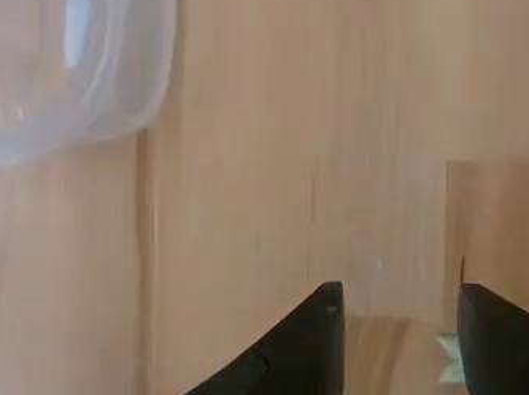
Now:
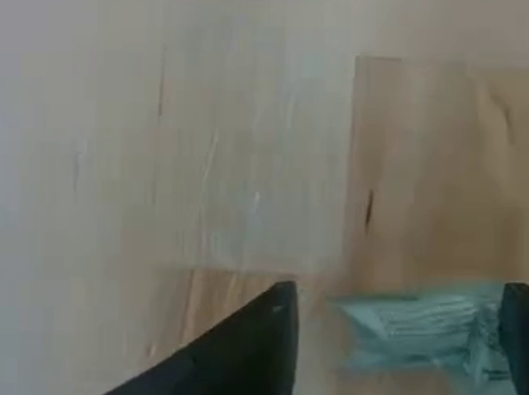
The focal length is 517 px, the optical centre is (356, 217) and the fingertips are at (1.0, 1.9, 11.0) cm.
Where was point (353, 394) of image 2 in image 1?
out of view
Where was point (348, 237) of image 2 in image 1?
[447, 291]
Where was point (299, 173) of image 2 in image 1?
[409, 246]
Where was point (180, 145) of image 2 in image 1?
[327, 230]
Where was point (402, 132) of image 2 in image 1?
[482, 213]
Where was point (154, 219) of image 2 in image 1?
[310, 281]
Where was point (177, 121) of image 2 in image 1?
[324, 214]
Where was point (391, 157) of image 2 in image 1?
[476, 232]
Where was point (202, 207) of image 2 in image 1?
[342, 272]
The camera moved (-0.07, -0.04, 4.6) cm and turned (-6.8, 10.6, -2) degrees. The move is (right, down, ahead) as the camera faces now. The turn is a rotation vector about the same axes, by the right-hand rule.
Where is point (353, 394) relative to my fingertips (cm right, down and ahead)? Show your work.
Same point in image 1: out of view, so can't triangulate
Depth: about 11.7 cm
Right of the camera = (x - centre x) * depth / focal length = (353 - 356) * 11.7 / 517 = -0.1 cm
Down from the camera = (y - centre y) * depth / focal length = (394 - 217) * 11.7 / 517 = 4.0 cm
From the fingertips = (right, down, depth) - fingertips = (-0.1, 4.0, 11.7) - (1.0, 1.9, 11.0) = (-1.1, 2.1, 0.7) cm
Between the fingers? no
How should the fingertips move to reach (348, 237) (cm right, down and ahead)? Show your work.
Same point in image 1: (447, 291)
Lens distortion: small
Without the rotation = (447, 291) rotated by (6.8, -10.6, 2) degrees = (348, 230)
Parallax in y = 230 - 237 = -7 px, too small to triangulate
Depth: about 11.4 cm
Right of the camera = (x - centre x) * depth / focal length = (348 - 356) * 11.4 / 517 = -0.2 cm
Down from the camera = (y - centre y) * depth / focal length = (237 - 217) * 11.4 / 517 = 0.4 cm
From the fingertips = (right, down, depth) - fingertips = (-0.2, 0.4, 11.4) - (1.0, 1.9, 11.0) = (-1.2, -1.5, 0.4) cm
Between the fingers? maybe
